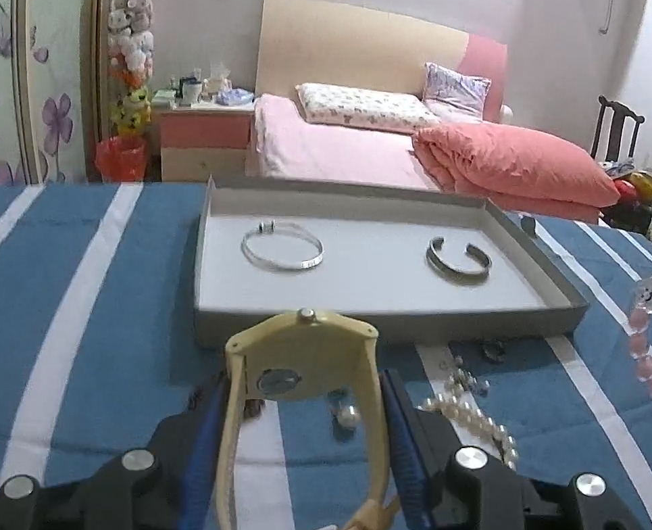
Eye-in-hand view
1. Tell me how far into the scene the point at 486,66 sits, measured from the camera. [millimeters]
2091 mm
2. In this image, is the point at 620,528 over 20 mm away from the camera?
Yes
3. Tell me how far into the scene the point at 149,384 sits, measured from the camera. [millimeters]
221 mm
